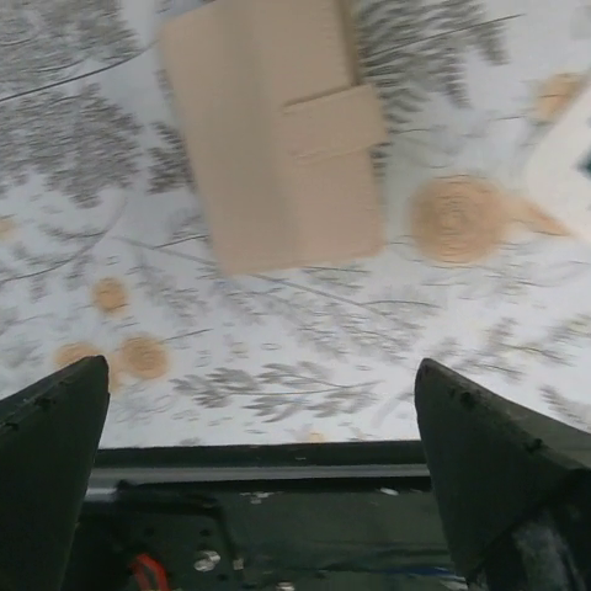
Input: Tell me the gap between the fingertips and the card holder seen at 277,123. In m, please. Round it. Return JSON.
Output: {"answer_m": 0.10}
